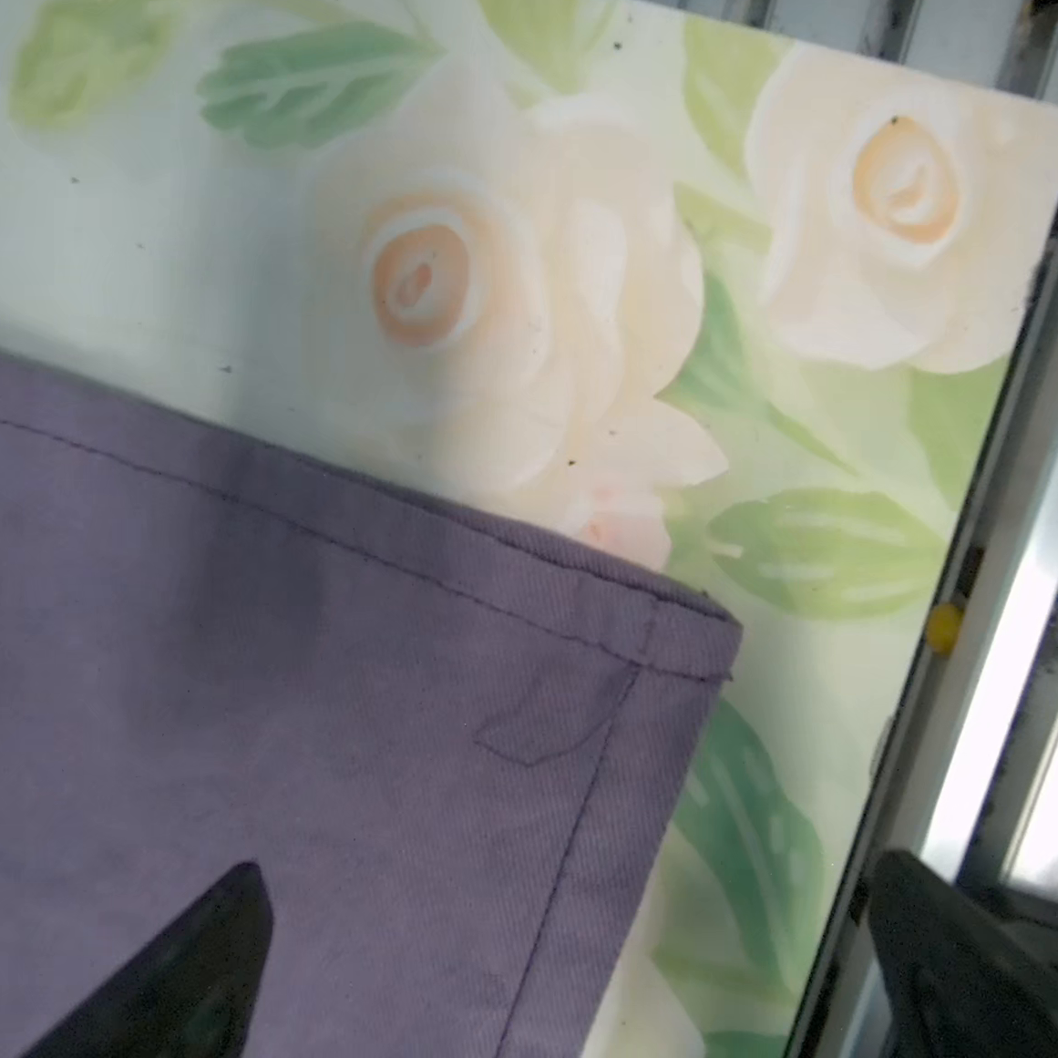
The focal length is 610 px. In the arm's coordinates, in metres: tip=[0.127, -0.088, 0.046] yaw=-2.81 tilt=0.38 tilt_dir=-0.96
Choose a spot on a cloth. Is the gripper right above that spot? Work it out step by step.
Cloth: pixel (78, 653)
Going straight down, the gripper lands at: (578, 764)
Offset right in the image ≈ -0.115 m
Offset up in the image ≈ 0.019 m
Image right, in the arm's axes = (cos(yaw), sin(yaw)) = (cos(-2.81), sin(-2.81)) = (-0.946, -0.326)
Image up, in the arm's axes = (-sin(yaw), cos(yaw)) = (0.326, -0.946)
Move = offset right × image right + offset up × image up = -0.115 × (-0.946, -0.326) + 0.019 × (0.326, -0.946) = (0.115, 0.020) m
New position = tip + move = (0.127, -0.088) + (0.115, 0.020) = (0.242, -0.068) m
Distance to move = √(0.115² + 0.020²) = 0.117 m
Lined up (within 0.02 m)? 0.117 ≥ 0.02, so no
